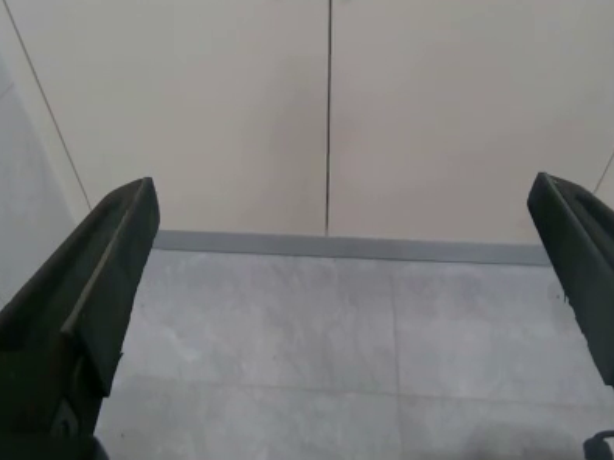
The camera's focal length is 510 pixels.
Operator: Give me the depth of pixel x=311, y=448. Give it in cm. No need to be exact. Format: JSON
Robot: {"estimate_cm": 74}
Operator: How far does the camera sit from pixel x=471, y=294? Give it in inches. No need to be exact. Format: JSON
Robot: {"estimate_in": 36}
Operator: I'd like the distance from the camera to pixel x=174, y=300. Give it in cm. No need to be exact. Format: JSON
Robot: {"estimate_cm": 92}
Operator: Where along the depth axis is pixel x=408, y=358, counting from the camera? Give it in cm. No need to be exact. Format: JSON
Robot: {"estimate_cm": 84}
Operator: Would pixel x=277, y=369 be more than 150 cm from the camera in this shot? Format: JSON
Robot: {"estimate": false}
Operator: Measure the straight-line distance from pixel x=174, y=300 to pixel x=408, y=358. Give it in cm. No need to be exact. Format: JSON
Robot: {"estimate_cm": 42}
